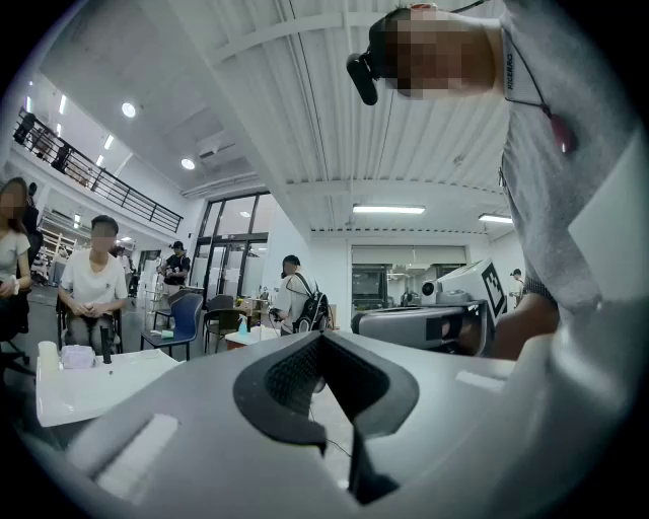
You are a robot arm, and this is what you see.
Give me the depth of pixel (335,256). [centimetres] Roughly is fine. 403
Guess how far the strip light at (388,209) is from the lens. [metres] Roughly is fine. 2.31
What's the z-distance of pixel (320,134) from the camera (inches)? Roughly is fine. 59
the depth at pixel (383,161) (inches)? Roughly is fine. 72
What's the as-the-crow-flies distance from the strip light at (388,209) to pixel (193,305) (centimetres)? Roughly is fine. 285
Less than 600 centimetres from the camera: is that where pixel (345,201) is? yes
